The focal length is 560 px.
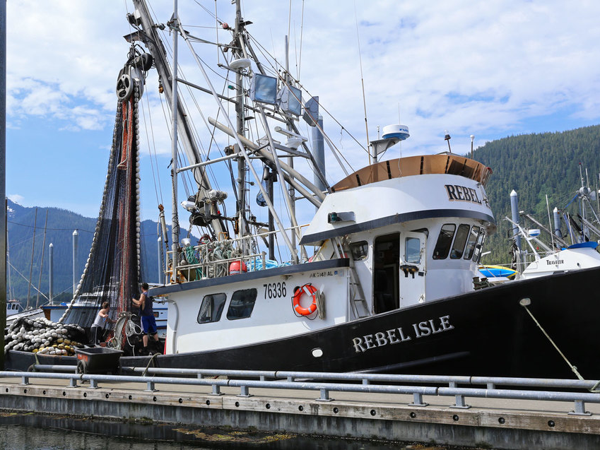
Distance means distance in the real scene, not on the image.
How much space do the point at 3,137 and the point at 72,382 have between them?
217 inches

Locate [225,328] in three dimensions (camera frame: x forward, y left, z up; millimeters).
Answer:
(11528, 1529, -2141)

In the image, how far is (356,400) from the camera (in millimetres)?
8291

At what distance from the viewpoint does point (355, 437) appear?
793cm

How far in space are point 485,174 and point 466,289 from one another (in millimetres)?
2295

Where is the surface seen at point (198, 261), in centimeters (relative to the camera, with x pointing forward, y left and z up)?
(1300, 235, -85)

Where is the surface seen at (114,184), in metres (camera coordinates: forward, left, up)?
(15.27, 5.08, 1.10)

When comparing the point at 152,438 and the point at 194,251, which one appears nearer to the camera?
the point at 152,438

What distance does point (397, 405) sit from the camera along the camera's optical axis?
305 inches

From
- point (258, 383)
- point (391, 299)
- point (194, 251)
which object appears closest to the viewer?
point (258, 383)

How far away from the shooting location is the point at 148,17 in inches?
658

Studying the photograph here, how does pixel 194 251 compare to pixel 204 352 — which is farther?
pixel 194 251

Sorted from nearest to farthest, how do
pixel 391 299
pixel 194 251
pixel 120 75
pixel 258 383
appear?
pixel 258 383 → pixel 391 299 → pixel 194 251 → pixel 120 75

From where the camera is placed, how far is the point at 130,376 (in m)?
9.99

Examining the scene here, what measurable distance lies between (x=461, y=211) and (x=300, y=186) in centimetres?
522

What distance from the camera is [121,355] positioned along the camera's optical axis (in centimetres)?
1203

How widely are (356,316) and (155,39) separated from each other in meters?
11.1

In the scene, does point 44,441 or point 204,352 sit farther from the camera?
point 204,352

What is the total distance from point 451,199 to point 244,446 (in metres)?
5.31

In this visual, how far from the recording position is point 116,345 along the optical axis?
12992mm

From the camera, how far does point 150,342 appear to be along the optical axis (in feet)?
43.0

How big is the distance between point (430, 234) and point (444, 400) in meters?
2.97

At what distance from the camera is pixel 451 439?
7.23m
